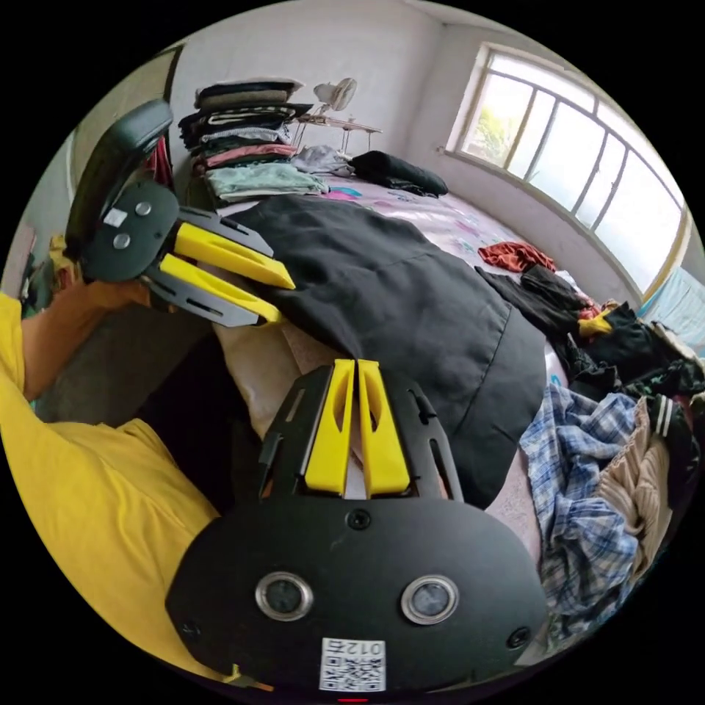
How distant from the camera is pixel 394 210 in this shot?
655 mm

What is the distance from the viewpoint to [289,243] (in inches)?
11.36

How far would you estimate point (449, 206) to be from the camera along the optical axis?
1.080m

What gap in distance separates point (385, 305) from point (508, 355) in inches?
7.72

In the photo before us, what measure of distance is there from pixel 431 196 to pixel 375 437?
165.4 cm

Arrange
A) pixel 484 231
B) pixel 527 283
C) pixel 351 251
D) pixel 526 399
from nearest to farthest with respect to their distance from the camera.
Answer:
pixel 526 399, pixel 351 251, pixel 527 283, pixel 484 231

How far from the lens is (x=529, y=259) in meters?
0.624

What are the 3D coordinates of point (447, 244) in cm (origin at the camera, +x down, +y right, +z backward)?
(-36.3, 29.8, -56.3)

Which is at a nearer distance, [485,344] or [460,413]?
[460,413]

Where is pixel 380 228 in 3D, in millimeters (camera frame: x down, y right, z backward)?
(-301, 59, -420)

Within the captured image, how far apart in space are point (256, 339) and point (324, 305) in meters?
0.092

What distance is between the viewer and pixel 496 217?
1.572 metres

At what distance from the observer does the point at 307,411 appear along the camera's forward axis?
0.082 metres

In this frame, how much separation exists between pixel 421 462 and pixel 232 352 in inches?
9.38

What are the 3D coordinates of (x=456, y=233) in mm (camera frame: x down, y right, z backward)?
(-502, 411, -684)

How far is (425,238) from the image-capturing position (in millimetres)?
445

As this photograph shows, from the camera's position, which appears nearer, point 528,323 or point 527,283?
point 528,323

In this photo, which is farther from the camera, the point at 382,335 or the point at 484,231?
the point at 484,231

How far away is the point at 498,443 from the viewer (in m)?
0.185

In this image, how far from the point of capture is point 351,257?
305 millimetres

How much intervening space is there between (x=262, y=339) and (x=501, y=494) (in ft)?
1.150

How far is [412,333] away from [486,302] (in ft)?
0.685

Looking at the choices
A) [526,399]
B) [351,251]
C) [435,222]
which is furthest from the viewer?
[435,222]
